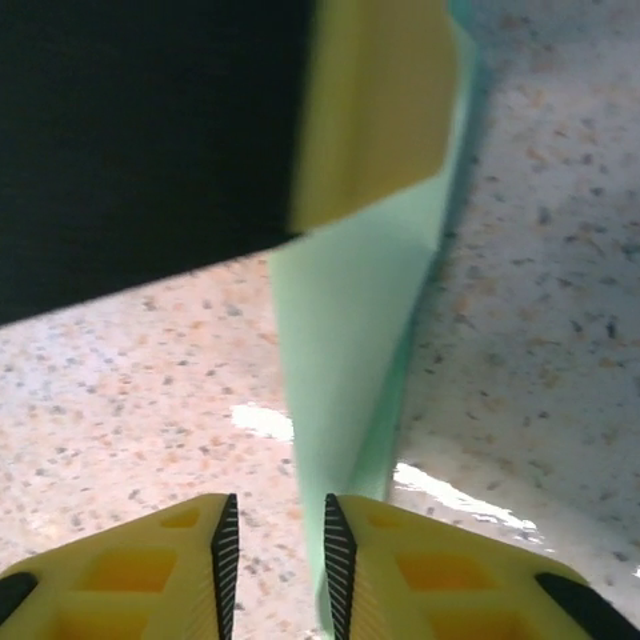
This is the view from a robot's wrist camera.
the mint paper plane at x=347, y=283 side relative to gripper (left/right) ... Right
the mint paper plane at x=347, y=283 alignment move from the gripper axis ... Right by 0.6 in / up by 1.1 in
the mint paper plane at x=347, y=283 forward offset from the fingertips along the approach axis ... 1.6 in
